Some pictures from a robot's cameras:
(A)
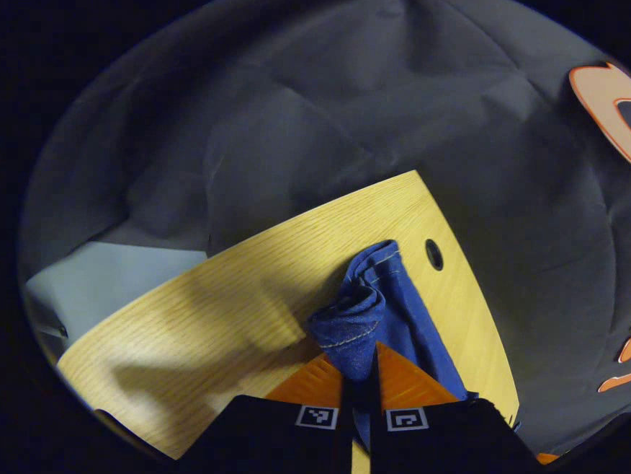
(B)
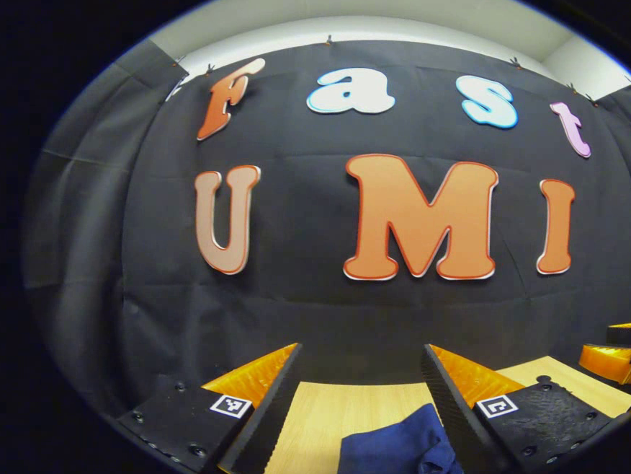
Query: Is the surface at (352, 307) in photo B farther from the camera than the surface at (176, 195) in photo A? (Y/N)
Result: N.
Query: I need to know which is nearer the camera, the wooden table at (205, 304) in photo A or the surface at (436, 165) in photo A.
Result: The wooden table at (205, 304) in photo A.
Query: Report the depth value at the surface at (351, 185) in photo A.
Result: About 20.3 inches.
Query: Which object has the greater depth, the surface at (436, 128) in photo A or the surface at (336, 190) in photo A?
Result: The surface at (336, 190) in photo A.
